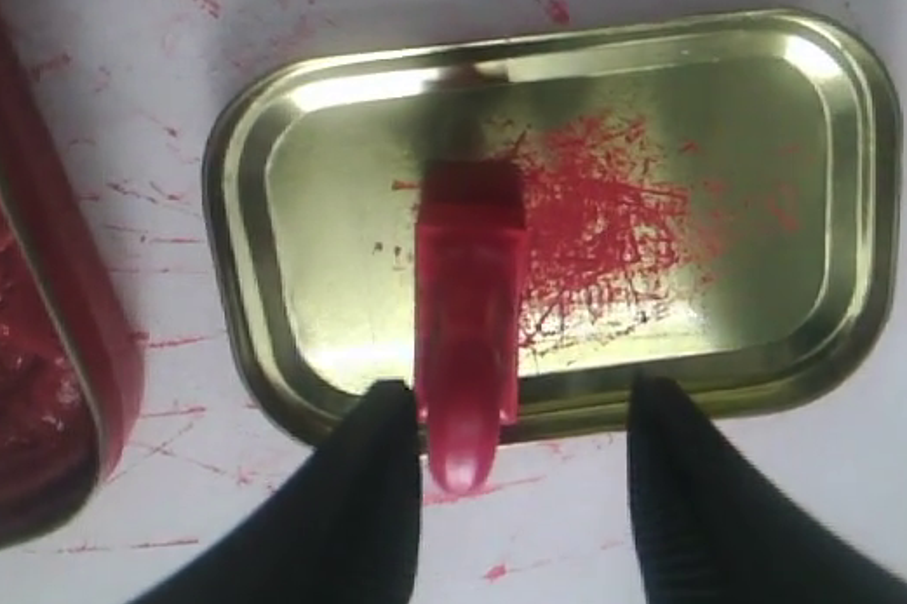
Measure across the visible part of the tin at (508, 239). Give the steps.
Physical size ≈ 14.2 cm
Edge pixels: (218, 271), (898, 197)
Apparent size = √((898 − 218)² + (271 − 197)²) = 684 px
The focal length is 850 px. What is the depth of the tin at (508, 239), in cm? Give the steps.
Distance = focal length × physical size / apparent size = 850 × 14.2 / 684 = 17.6 cm
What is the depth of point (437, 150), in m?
0.17
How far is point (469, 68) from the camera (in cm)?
16.8
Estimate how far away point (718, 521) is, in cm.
9.4
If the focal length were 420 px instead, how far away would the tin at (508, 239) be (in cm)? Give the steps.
Distance = focal length × physical size / apparent size = 420 × 14.2 / 684 = 8.7 cm
